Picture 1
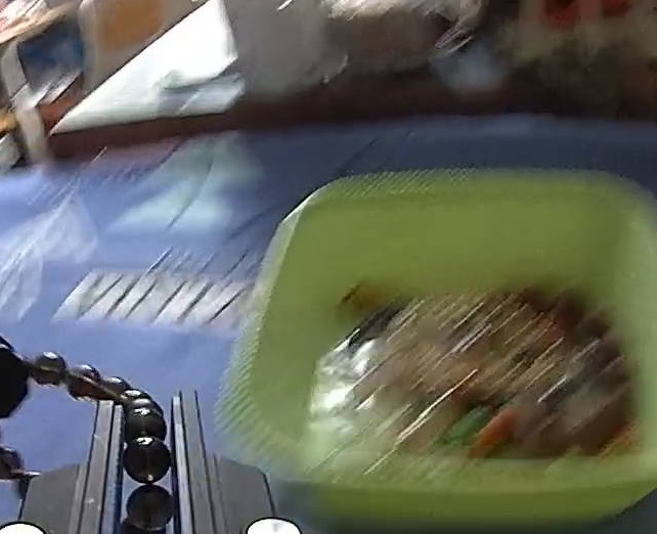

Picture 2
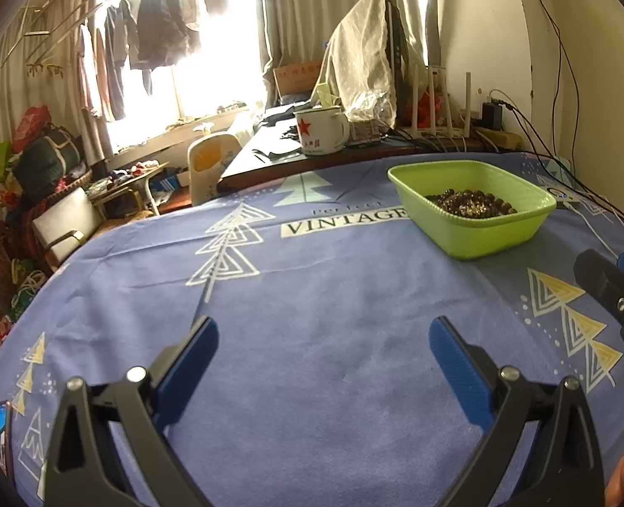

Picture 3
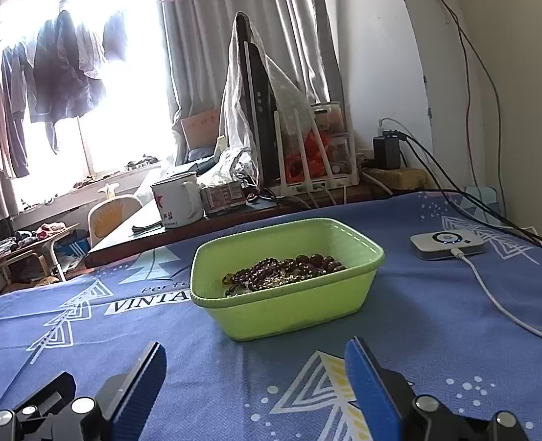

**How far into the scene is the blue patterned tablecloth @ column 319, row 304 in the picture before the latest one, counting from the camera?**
0.208 m

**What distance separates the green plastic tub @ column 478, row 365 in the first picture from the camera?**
0.255 m

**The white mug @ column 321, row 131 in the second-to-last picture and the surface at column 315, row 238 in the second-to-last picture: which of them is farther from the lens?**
the white mug @ column 321, row 131 in the second-to-last picture

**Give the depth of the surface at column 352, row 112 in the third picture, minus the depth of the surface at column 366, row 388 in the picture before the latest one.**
0.691 m

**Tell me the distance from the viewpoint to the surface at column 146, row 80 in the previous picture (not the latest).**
1.148 m

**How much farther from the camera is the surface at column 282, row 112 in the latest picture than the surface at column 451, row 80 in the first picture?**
0.164 m

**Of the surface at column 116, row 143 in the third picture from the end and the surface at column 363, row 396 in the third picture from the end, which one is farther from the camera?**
the surface at column 116, row 143 in the third picture from the end

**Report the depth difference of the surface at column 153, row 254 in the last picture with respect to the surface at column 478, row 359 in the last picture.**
0.335 m

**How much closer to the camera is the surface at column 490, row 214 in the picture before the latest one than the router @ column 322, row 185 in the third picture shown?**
0.337 m

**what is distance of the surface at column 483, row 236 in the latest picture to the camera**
0.361 m

